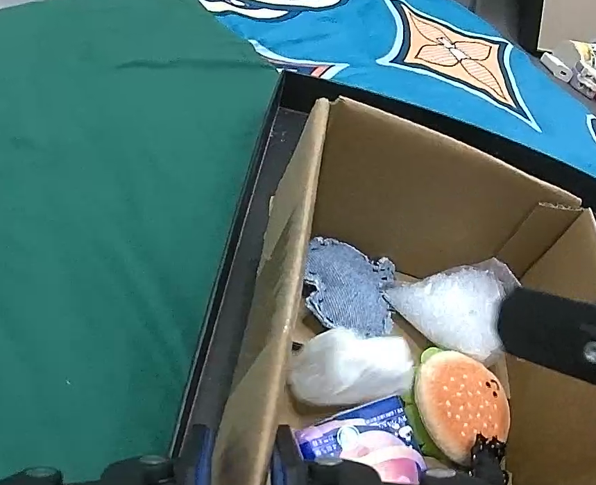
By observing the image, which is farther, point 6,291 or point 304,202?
point 6,291

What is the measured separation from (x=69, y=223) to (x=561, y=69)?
2.282 ft

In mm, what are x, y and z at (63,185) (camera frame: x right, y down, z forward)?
(-136, -36, 279)

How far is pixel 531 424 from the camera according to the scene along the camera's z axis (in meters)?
0.22

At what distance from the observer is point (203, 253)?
0.27 m

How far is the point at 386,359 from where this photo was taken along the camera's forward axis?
19.5cm

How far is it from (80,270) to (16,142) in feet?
0.38

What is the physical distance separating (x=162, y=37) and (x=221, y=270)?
0.876 ft

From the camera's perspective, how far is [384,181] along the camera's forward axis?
9.44 inches

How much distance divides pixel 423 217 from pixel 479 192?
0.103ft

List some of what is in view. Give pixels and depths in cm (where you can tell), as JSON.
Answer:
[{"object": "burger plush", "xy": [460, 404], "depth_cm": 20.5}, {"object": "pink-and-blue packet", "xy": [352, 442], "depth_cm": 17.9}, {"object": "clear plastic bag", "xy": [449, 303]}, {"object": "open cardboard box", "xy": [422, 185], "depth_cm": 23.9}]

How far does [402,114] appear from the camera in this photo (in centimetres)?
35.8

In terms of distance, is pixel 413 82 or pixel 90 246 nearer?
pixel 90 246

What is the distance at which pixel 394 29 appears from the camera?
0.51m

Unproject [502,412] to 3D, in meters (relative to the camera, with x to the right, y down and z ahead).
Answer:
(0.093, 0.072, 0.209)

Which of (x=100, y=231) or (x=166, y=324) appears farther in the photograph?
(x=100, y=231)

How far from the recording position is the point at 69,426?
0.638 feet

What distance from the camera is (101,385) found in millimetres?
210
